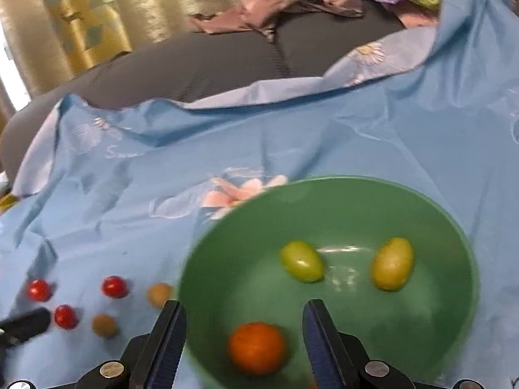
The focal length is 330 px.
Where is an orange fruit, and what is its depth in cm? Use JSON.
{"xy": [257, 348], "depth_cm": 21.6}
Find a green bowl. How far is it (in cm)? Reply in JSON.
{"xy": [326, 279], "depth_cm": 28.4}
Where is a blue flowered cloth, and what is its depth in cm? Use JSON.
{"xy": [434, 126], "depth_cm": 44.5}
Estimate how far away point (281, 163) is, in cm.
44.9
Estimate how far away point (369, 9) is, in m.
0.543
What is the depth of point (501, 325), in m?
0.195
